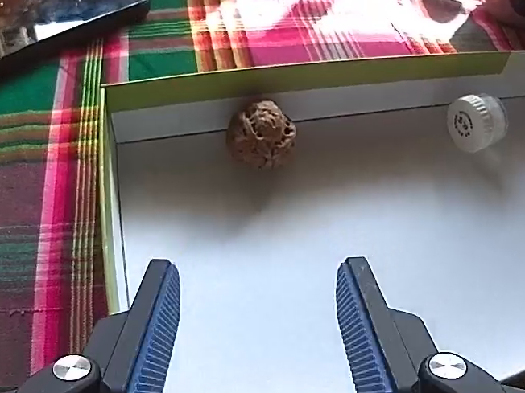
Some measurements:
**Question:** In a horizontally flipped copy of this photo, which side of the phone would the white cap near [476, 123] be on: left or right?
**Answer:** left

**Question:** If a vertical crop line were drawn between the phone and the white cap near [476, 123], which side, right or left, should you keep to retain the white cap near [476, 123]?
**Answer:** right

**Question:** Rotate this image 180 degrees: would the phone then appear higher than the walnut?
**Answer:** no

